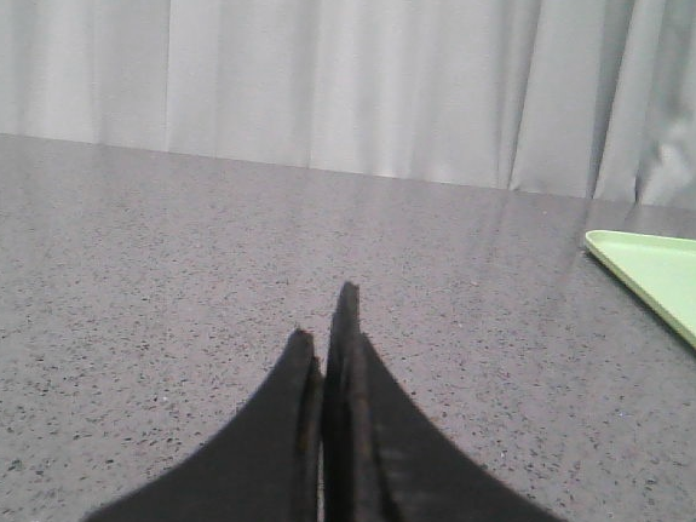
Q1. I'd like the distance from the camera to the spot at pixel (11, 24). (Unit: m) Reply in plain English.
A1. From where the picture was taken, the spot at pixel (11, 24) is about 0.68 meters away.

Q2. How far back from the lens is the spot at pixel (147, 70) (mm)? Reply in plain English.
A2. The range from the camera to the spot at pixel (147, 70) is 703 millimeters.

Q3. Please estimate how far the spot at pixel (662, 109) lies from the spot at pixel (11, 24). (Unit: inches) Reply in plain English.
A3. The distance from the spot at pixel (662, 109) to the spot at pixel (11, 24) is 31 inches.

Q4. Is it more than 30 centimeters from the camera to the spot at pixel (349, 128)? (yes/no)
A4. Yes

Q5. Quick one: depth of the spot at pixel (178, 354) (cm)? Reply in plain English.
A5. Seen from the camera, the spot at pixel (178, 354) lies at a depth of 31 centimeters.

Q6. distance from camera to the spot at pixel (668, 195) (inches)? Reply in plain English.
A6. Seen from the camera, the spot at pixel (668, 195) lies at a depth of 30 inches.

